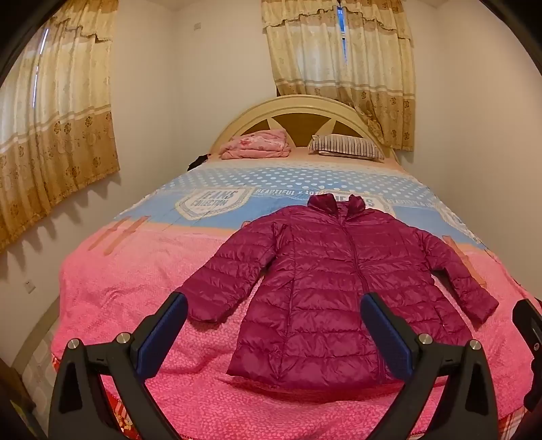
Q: Assess if the spot at pixel (300, 345) is at a larger distance from the camera than the spot at pixel (353, 378).
A: yep
Q: For this image, determine the depth of the spot at pixel (201, 224). Answer in cm. No need to be exact.
A: 68
Q: Could you work out the distance between the spot at pixel (300, 345) and the spot at pixel (312, 252)? Answer in cm. No need to be exact.
A: 23
Q: Depth-wise, which is further back, the spot at pixel (375, 157) or the spot at pixel (408, 257)?
A: spot at pixel (375, 157)
Q: Going by depth from the camera, is the spot at pixel (312, 252) the nearer one relative to the spot at pixel (380, 140)?
A: yep
